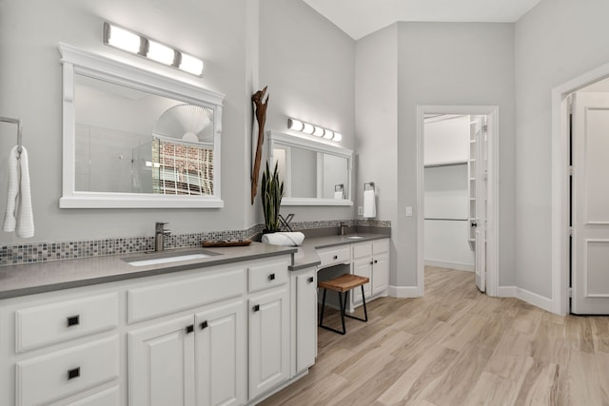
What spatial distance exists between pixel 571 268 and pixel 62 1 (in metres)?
4.69

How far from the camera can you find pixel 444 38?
3672mm

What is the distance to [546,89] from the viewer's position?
10.6 feet

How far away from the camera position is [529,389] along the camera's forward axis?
6.08 feet

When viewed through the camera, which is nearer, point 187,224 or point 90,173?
point 90,173

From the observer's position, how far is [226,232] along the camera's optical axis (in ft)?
7.46

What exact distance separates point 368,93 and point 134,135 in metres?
3.03

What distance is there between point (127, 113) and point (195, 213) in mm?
747

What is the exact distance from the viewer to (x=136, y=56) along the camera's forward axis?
6.05 feet

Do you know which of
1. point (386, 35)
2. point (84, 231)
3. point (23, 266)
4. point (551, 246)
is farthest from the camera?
point (386, 35)

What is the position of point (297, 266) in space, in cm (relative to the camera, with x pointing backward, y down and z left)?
(-186, 40, 4)

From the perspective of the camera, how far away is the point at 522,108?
3525 millimetres

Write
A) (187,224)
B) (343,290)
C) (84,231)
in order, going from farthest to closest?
(343,290) → (187,224) → (84,231)

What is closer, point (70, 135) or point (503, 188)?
point (70, 135)

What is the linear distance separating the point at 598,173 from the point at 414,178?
1781 millimetres

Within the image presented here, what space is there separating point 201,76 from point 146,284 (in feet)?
5.02

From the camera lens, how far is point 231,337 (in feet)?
5.08

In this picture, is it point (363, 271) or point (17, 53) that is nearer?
point (17, 53)

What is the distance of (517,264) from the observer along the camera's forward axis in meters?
3.62

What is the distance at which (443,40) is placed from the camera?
3.67 metres

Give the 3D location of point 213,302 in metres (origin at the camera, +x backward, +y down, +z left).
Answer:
(-1.49, 0.50, 0.45)

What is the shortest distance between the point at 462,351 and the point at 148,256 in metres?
2.38

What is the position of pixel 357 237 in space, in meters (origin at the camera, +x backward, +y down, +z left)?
(-3.47, 0.40, -0.61)
